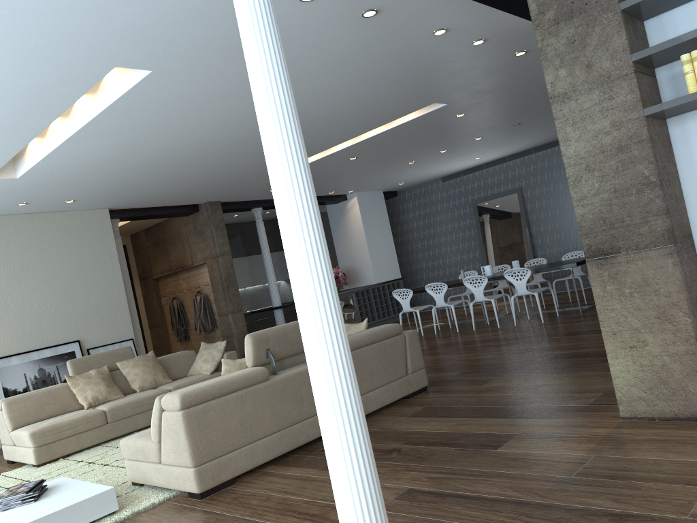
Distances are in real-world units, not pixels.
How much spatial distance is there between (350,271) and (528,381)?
867 centimetres

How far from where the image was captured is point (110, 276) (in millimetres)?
9025

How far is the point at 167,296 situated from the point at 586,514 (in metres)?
10.5

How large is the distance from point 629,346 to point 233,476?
8.75 feet

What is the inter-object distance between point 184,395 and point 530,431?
224 cm

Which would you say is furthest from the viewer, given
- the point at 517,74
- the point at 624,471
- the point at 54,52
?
the point at 517,74

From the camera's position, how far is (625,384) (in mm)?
3644

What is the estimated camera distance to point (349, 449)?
2273 millimetres

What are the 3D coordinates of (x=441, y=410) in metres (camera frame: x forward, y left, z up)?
(4.85, -0.75, -1.20)

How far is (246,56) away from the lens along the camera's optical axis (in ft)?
7.78

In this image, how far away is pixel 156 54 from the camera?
420 cm

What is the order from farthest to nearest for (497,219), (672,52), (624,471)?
(497,219) → (672,52) → (624,471)

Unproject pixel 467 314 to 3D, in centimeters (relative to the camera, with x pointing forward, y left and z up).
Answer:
(1177, -232, -104)

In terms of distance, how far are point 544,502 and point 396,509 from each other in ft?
2.42

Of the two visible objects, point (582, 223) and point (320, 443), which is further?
point (320, 443)

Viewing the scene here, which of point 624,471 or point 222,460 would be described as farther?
point 222,460

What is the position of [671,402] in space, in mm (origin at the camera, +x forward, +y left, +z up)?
(3482, -1863, -811)

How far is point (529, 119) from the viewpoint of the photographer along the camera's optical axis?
30.5 ft

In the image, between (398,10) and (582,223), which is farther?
(398,10)

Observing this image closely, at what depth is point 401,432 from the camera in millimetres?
4459

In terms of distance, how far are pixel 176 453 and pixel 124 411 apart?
2.94 metres

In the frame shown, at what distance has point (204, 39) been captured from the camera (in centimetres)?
412

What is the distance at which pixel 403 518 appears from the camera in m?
2.94
